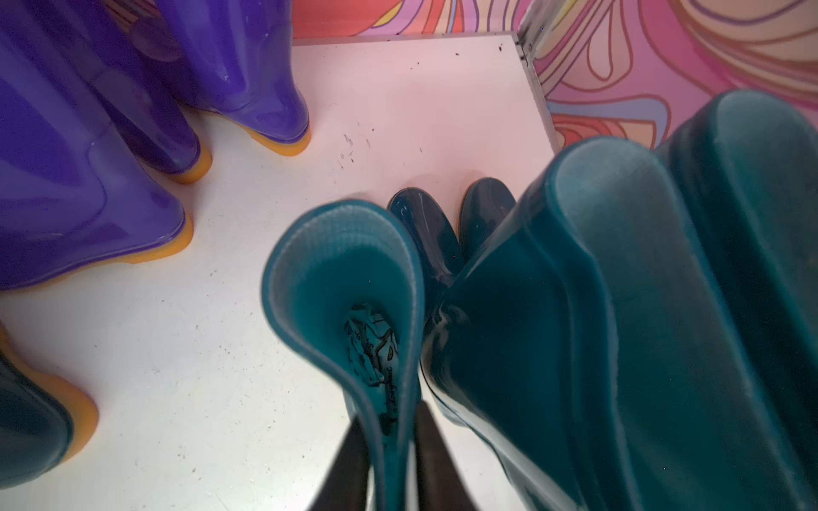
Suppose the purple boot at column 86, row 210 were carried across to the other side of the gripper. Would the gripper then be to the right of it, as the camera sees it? no
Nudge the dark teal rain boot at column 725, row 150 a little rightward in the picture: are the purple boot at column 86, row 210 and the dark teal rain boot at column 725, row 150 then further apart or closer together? further apart
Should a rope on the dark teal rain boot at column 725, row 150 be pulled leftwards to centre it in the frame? yes
